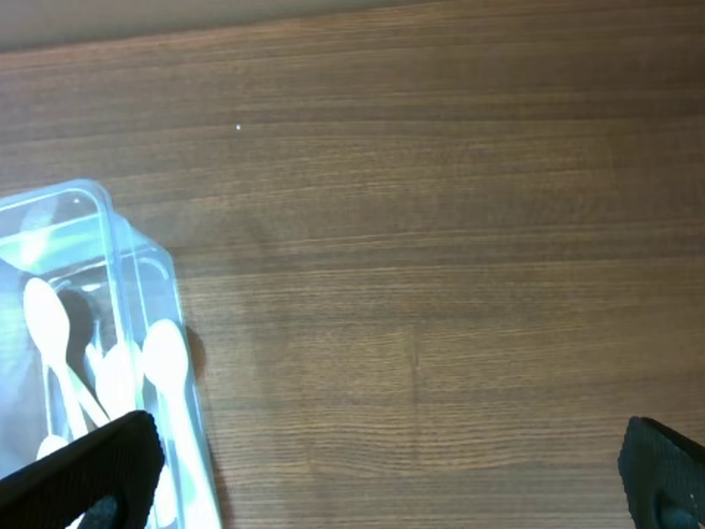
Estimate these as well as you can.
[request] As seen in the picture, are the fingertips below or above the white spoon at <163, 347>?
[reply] Below.
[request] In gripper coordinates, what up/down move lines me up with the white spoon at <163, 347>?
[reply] Down: 12.6 cm.
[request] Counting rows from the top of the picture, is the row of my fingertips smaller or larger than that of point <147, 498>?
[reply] Smaller.
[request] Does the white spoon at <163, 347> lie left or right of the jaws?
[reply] Left.
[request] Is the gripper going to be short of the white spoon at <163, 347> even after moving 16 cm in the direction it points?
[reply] Yes.
